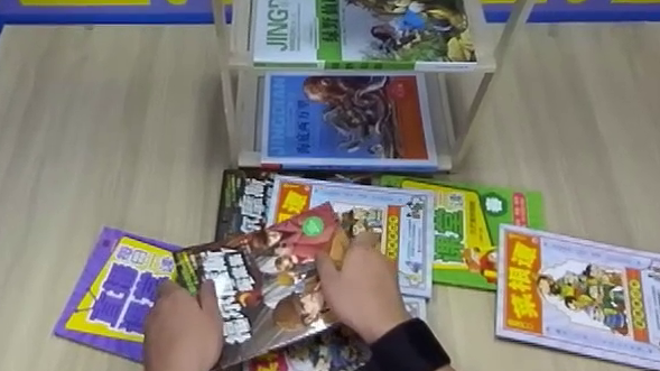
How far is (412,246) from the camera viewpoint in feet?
2.499

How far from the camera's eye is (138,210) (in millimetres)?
785

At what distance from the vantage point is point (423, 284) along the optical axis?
74.0 centimetres

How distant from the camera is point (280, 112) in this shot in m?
0.841

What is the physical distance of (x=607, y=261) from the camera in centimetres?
77.7

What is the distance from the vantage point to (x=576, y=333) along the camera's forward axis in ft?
2.382

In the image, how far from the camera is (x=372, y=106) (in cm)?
85.4

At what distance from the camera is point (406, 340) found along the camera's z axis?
0.581m

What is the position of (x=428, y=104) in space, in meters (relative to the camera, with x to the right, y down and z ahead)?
(0.138, -0.118, 0.865)

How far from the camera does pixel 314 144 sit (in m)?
0.813
